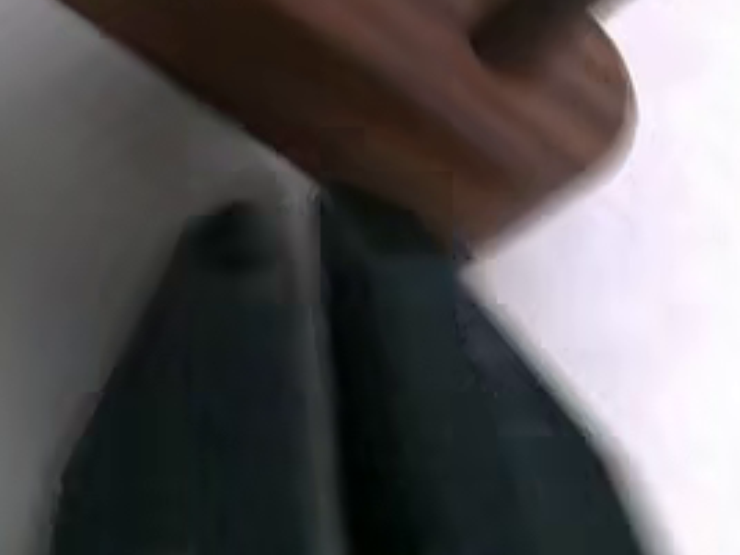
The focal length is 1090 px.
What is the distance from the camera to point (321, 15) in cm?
9.8

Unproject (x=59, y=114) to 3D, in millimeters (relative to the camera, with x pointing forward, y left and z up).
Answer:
(101, 30, 16)

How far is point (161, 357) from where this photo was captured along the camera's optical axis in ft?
0.234

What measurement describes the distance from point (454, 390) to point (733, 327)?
0.063 metres

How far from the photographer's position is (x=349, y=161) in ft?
0.339

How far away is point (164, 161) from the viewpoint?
10.5cm

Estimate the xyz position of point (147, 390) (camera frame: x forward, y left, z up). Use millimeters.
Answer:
(69, 14, -7)

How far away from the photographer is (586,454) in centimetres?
7.2

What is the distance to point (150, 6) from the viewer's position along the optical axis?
0.339 feet

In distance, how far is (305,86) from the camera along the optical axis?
101 millimetres

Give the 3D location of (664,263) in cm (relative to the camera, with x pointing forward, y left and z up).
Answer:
(12.5, -3.1, 0.2)

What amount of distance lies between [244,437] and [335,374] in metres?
0.017

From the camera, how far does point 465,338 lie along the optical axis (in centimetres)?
7.6

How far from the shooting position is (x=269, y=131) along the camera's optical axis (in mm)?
107

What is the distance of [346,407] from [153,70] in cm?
4.6
